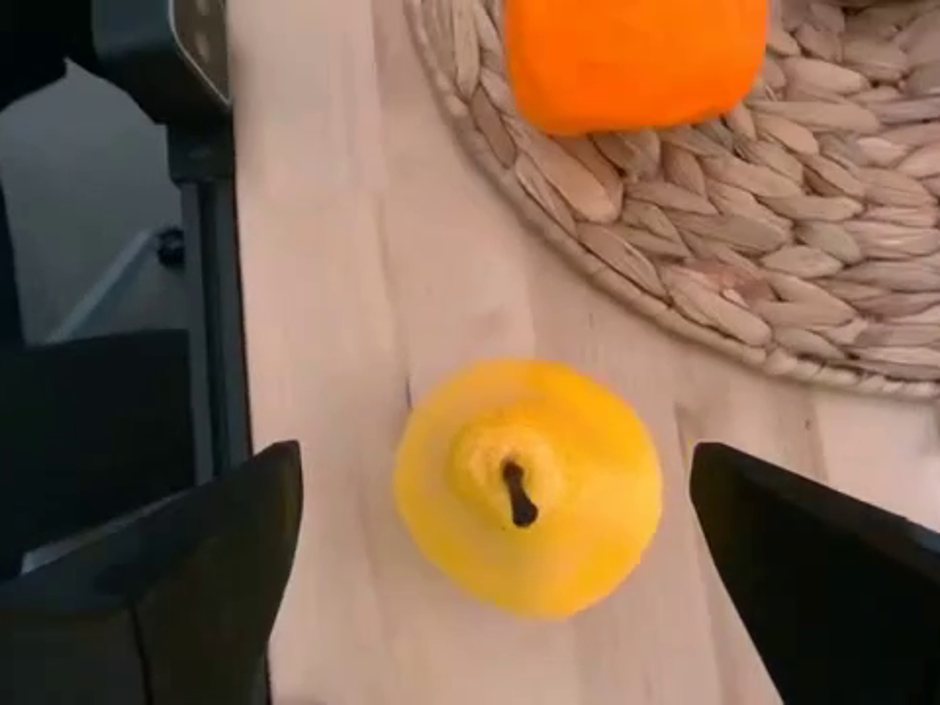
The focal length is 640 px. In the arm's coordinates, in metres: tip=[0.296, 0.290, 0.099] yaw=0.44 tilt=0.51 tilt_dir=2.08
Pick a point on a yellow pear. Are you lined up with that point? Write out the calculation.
Yellow pear: at (527, 469)
Spot straight below the gripper: (504, 461)
Offset right in the image ≈ 0.005 m
Offset up in the image ≈ -0.001 m
Image right, in the arm's axes = (cos(yaw), sin(yaw)) = (cos(0.44), sin(0.44)) = (0.905, 0.426)
Image up, in the arm's axes = (-sin(yaw), cos(yaw)) = (-0.426, 0.905)
Move = offset right × image right + offset up × image up = 0.005 × (0.905, 0.426) + (-0.001) × (-0.426, 0.905) = (0.005, 0.001) m
Target = tip + move = (0.296, 0.290) + (0.005, 0.001) = (0.301, 0.291) m
Distance to move = √(0.005² + 0.001²) = 0.005 m
Lined up (within 0.02 m)? 0.005 < 0.02, so yes
